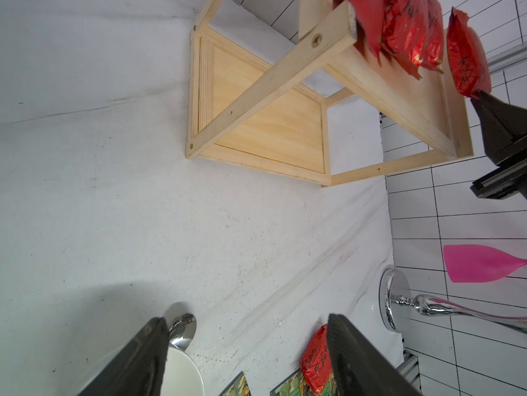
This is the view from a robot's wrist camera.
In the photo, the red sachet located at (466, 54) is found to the right of the gripper.
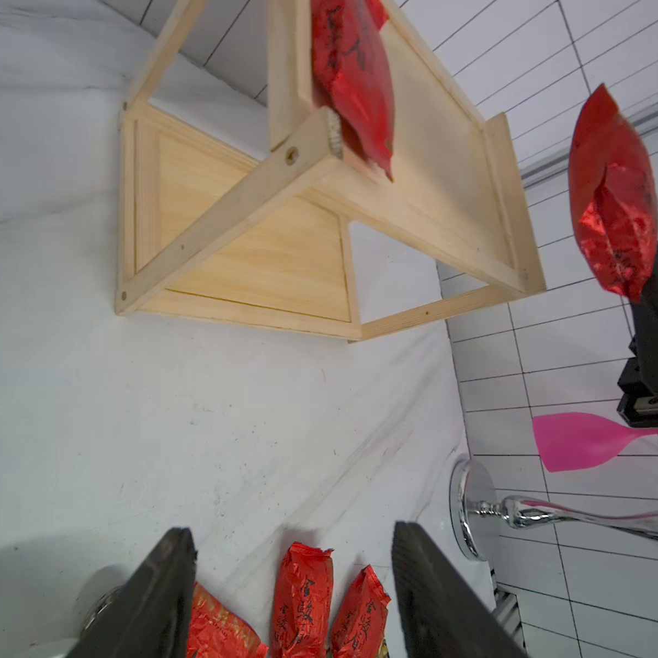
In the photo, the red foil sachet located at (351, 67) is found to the right of the gripper.
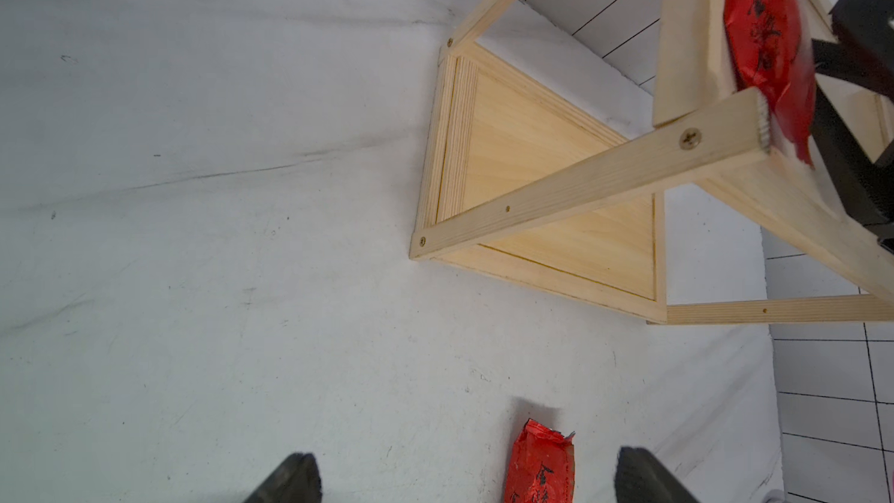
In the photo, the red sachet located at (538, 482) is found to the right of the gripper.
